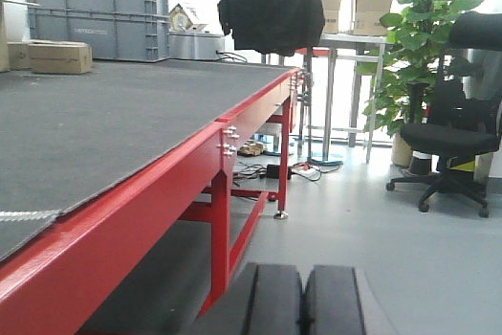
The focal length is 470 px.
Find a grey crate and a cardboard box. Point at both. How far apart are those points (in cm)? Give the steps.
Grey crate: pixel (117, 35), depth ≈ 237.4 cm
Cardboard box: pixel (51, 58), depth ≈ 164.0 cm
Difference in the image plane ≈ 32.9 cm
Depth difference = 237.4 - 164.0 = 73.4 cm
Straight-line distance = √(difference in the image plane² + depth difference²) = √(32.9² + 73.4²) = 80.4 cm
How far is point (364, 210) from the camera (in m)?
2.77
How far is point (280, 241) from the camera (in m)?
2.31
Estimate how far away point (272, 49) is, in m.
2.66
